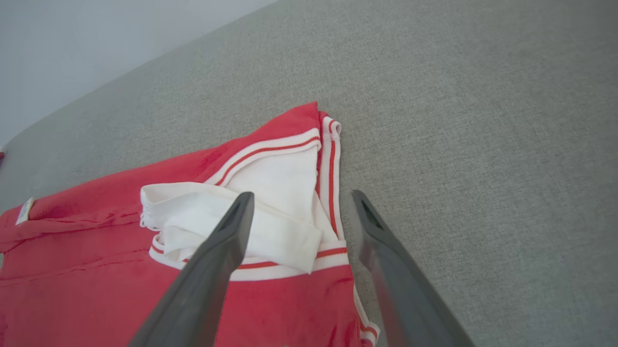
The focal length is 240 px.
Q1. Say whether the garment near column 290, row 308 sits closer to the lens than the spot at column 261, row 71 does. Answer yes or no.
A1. Yes.

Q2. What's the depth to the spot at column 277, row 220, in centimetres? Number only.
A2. 16.0

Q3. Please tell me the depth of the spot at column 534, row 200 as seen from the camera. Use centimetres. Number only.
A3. 14.4

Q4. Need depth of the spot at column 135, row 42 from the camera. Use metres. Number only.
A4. 0.491

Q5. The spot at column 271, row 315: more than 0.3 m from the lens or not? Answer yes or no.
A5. No.

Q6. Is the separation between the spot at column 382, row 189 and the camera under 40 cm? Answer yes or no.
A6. Yes.

